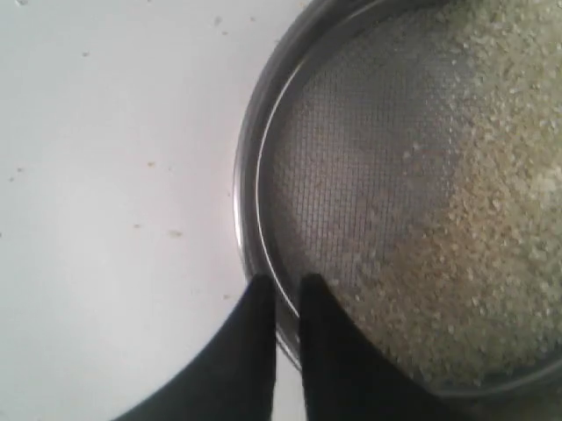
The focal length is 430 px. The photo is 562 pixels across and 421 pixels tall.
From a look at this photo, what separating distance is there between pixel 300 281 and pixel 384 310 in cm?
4.3

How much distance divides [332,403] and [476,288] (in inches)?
5.90

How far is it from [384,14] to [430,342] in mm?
152

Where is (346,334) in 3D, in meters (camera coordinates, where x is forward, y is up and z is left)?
(0.085, -0.028, -0.013)

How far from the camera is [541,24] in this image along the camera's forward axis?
0.657 ft

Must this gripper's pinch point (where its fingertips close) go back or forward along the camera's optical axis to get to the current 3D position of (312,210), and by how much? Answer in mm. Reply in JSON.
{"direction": "forward", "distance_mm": 82}

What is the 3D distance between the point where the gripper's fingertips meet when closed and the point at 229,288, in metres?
0.089

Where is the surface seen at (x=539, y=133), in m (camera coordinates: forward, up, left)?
(0.202, 0.027, -0.120)

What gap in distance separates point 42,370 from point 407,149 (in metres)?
0.195

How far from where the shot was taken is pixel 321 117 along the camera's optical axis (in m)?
0.200

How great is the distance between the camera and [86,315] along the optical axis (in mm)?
199

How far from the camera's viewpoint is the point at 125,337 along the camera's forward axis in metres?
0.200

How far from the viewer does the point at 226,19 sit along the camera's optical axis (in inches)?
8.03

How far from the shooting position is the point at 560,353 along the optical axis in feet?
0.669

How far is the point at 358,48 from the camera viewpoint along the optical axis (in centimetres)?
20.0

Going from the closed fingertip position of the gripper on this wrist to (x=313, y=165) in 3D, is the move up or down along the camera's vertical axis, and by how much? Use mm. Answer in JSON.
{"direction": "up", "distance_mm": 44}

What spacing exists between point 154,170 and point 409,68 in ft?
0.418

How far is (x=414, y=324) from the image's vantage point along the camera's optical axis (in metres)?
0.202

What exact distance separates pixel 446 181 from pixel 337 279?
2.70 inches

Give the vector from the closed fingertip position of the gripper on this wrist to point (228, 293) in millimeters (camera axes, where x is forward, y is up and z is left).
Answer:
(84, -16, 26)

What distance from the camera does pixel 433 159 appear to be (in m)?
0.203

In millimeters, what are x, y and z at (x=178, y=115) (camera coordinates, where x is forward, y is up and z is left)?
(202, 35, 47)
